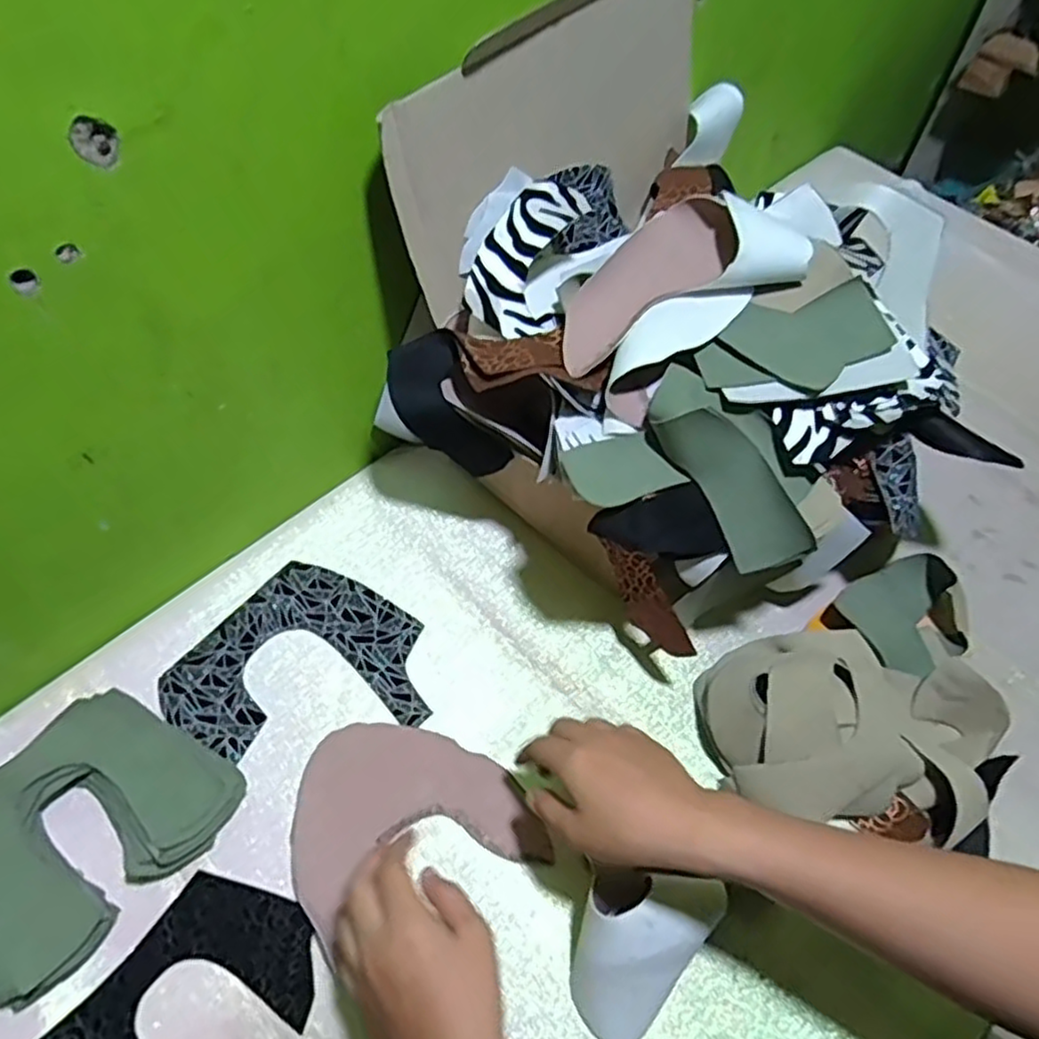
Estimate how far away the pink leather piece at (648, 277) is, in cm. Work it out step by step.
Edges: (561, 347), (730, 220)
Actual size ≈ 14.6 cm
Apparent size = √((730 - 561)² + (347 - 220)²) = 211 px
Focal length ≈ 710 px
Depth = focal length · actual size / apparent size = 710 · 14.6 / 211 = 49.1 cm
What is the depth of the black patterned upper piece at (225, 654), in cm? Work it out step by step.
Edges: (159, 707), (429, 709)
Actual size ≈ 20.9 cm
Apparent size = √((429 - 159)² + (709 - 707)²) = 270 px
Depth = focal length · actual size / apparent size = 710 · 20.9 / 270 = 55.0 cm
